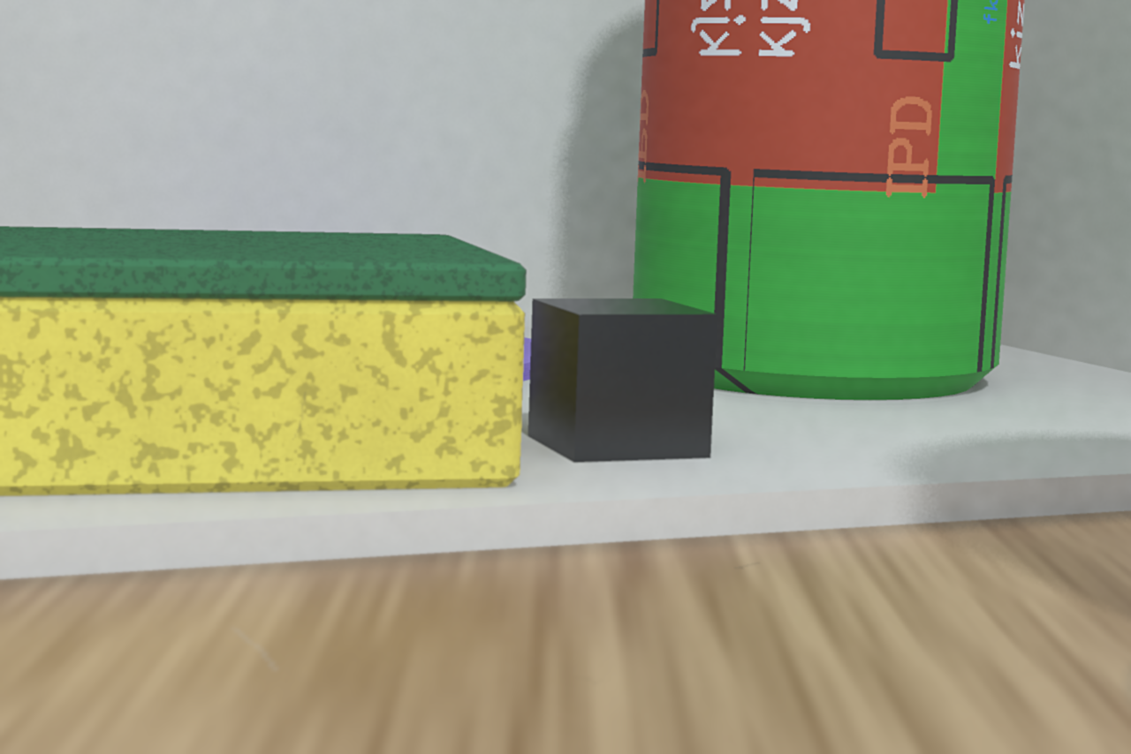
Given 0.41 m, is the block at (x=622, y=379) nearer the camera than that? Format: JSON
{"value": true}
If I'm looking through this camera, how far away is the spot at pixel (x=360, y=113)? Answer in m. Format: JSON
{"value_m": 0.489}
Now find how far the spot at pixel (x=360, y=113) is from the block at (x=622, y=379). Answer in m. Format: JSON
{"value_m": 0.198}
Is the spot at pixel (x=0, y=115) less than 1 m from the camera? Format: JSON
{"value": true}
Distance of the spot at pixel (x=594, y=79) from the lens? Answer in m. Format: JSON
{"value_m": 0.512}
